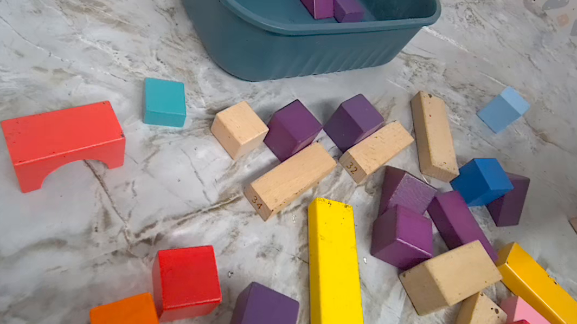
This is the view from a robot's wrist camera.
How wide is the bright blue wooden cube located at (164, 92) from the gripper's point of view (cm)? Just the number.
2.7
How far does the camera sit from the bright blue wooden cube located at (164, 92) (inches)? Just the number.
10.0
